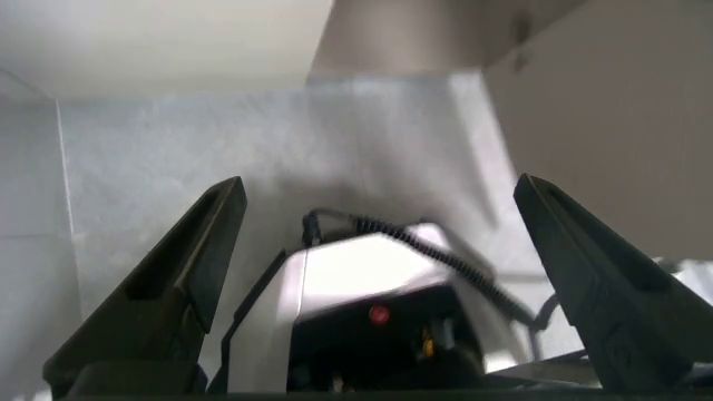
[request] Depth of the spot at (x=294, y=157) from the viewer? Give it in metres.
[reply] about 0.749 m
[request] Checking: how far is the spot at (x=230, y=130) from my camera right now? Give it in metres.
[reply] about 0.716 m
[request] The spot at (x=214, y=129) or the spot at (x=243, y=322), farther from camera?
[reply] the spot at (x=214, y=129)
[request] Please report how much more distance separates the camera from the spot at (x=114, y=217) than from the spot at (x=631, y=155). Give it in metres.
[reply] about 0.124 m
